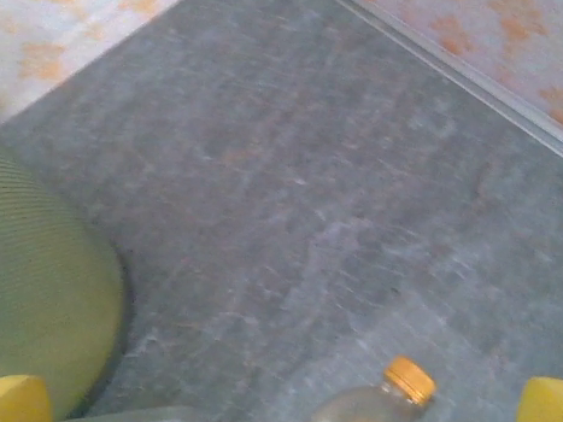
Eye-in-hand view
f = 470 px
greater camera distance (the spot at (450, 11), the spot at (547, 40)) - the spot at (450, 11)
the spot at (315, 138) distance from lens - 442 millimetres
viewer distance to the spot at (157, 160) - 482 millimetres
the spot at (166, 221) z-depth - 441 millimetres
